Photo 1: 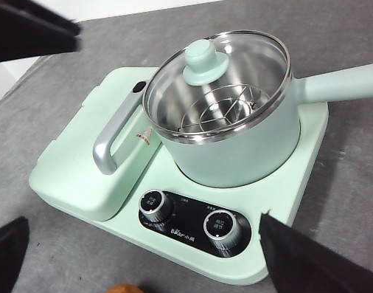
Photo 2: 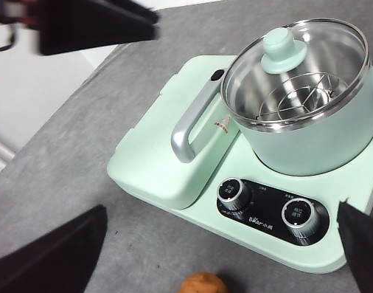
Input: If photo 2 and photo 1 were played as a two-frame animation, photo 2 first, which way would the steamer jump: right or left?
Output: left
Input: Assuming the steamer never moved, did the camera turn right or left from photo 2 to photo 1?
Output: right
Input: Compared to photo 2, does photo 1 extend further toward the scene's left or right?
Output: right
